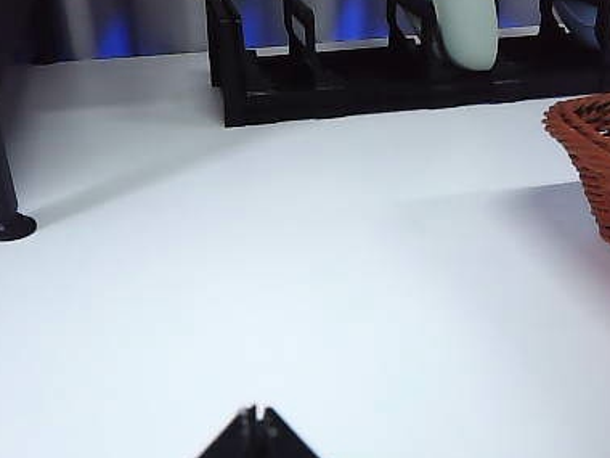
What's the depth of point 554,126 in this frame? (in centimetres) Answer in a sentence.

In this image, the depth of point 554,126 is roughly 39.3 centimetres.

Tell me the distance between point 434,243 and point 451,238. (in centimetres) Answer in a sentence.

Point 451,238 lies at a distance from point 434,243 of about 1.2 centimetres.

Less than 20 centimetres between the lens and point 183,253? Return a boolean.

False

